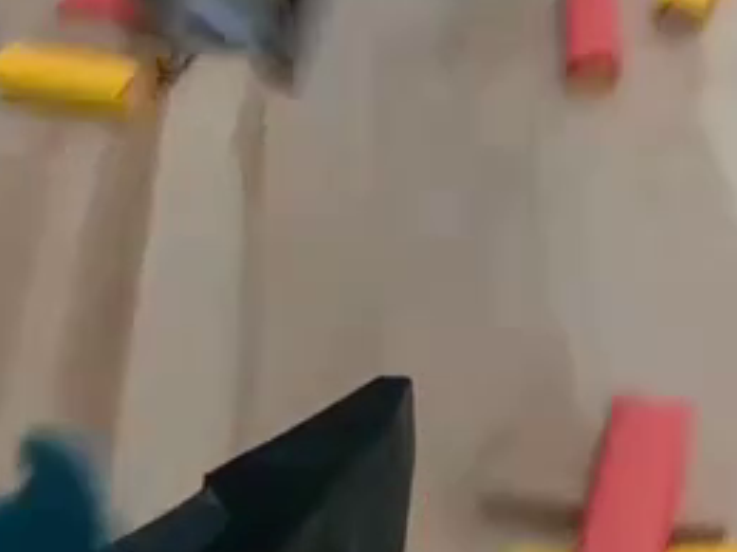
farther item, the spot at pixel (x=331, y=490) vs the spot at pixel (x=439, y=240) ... The spot at pixel (x=439, y=240)
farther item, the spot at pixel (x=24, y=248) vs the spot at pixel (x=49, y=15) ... The spot at pixel (x=49, y=15)
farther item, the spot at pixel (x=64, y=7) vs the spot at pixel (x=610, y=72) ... The spot at pixel (x=64, y=7)
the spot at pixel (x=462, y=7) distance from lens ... 44.3 cm
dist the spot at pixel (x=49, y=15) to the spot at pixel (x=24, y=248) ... 15.8 cm
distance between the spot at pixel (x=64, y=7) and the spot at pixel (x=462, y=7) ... 20.2 cm
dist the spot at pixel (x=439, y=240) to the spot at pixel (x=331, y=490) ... 28.4 cm
